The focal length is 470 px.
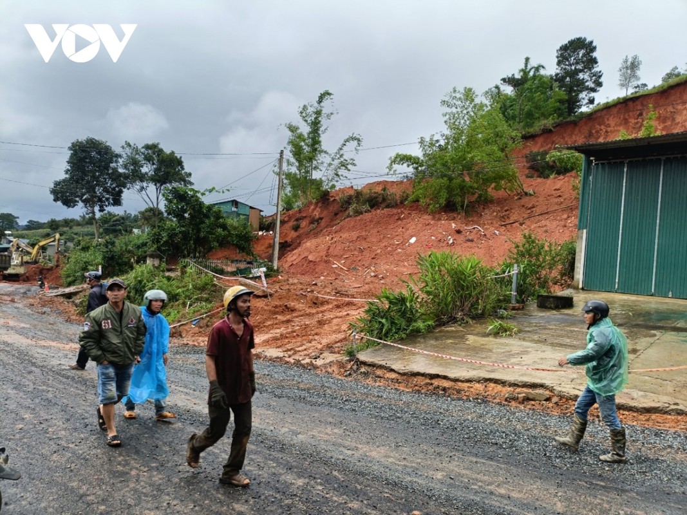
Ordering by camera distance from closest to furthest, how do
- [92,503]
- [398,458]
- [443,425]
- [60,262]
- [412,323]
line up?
[92,503] → [398,458] → [443,425] → [412,323] → [60,262]

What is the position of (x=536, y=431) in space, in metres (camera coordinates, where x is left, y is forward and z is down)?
(-2.04, 4.98, 1.84)

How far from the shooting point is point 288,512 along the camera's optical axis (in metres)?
3.28

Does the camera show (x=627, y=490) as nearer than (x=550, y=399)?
Yes

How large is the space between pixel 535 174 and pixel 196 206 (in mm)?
24214

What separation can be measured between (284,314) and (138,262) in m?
15.8

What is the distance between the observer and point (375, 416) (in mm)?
5480

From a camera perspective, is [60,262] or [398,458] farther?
[60,262]

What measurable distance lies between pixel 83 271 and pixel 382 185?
22310 mm

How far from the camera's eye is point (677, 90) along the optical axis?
101 feet

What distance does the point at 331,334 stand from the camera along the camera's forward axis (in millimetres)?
11367

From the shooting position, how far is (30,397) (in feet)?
19.9

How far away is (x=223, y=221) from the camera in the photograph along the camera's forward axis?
24047 mm

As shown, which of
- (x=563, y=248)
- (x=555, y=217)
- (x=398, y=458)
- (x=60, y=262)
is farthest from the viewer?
(x=60, y=262)

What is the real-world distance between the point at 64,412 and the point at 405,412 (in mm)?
3964

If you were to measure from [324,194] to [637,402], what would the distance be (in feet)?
108

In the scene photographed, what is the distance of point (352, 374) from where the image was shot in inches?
309

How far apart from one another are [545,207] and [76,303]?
24451 mm

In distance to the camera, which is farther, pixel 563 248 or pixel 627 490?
pixel 563 248

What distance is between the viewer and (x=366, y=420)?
5.32 metres

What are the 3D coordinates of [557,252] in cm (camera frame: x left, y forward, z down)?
(-679, 1497, -17)

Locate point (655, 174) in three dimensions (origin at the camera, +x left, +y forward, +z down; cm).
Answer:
(-878, 1327, -233)

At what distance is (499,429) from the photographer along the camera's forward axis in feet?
16.5
